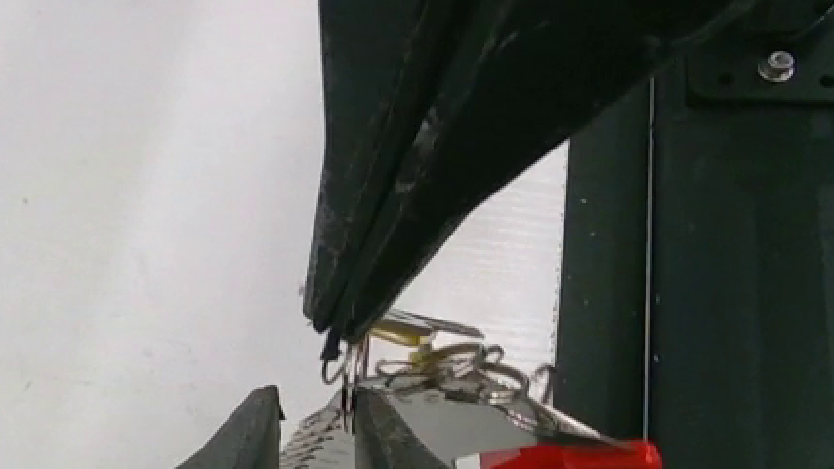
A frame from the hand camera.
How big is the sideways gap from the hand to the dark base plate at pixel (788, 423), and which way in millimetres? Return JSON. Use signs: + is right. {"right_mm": 172}
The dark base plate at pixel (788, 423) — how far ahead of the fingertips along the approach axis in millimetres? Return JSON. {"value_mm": 65}
